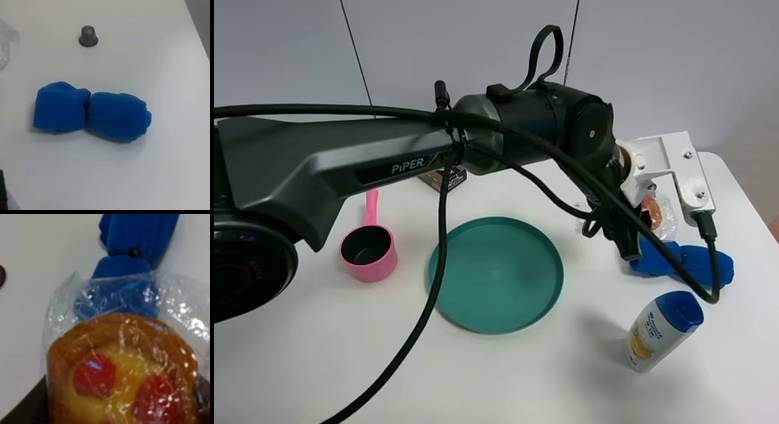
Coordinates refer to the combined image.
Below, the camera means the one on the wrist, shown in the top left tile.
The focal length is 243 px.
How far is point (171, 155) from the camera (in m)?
0.40
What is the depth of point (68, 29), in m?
0.61
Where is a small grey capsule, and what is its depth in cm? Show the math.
Position in the image: (88, 36)
Edge pixels: (88, 25), (88, 47)
Size in the image = 47 - 25 = 22 px
Actual size ≈ 4.9 cm
Depth = focal length * actual size / size in the image = 243 * 4.9 / 22 = 54.1 cm
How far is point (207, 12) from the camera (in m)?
0.96
